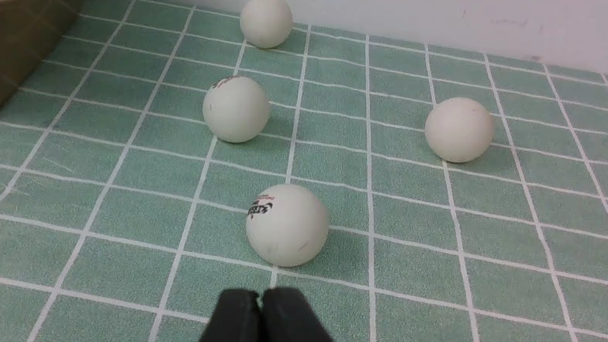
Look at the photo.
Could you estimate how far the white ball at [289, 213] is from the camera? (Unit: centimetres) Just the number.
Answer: 33.1
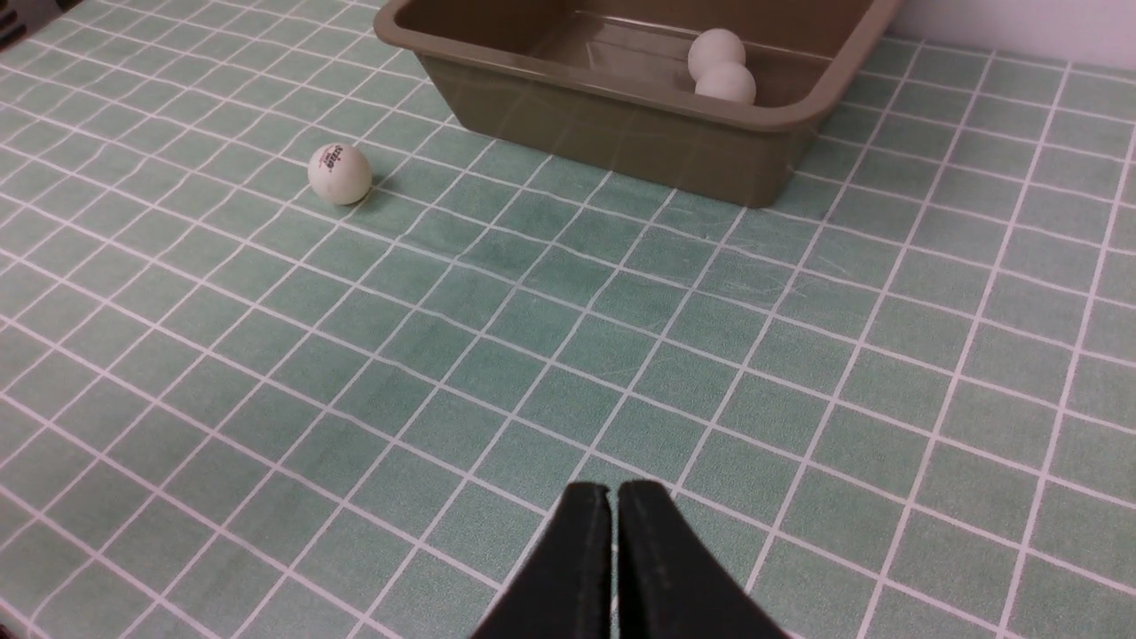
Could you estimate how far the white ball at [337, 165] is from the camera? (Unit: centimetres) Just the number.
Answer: 54.3
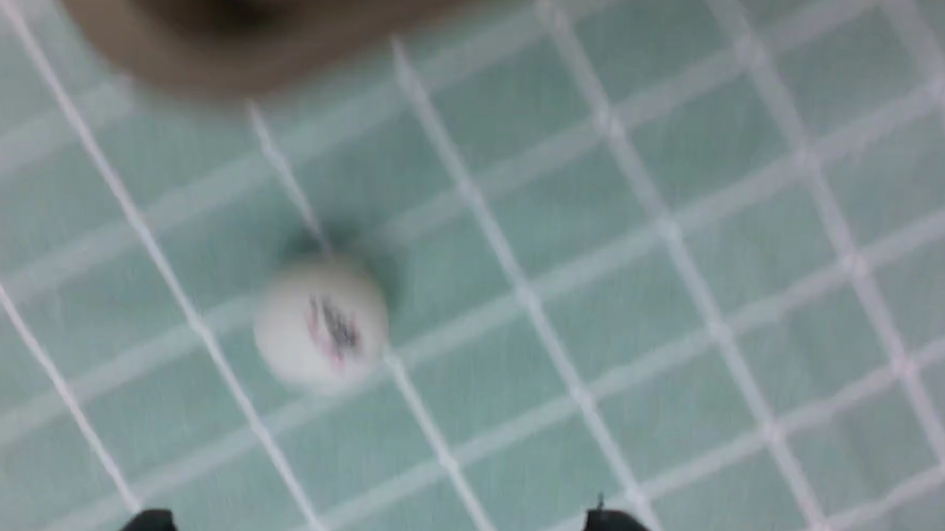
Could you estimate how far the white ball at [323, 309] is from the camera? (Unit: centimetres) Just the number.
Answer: 30.8
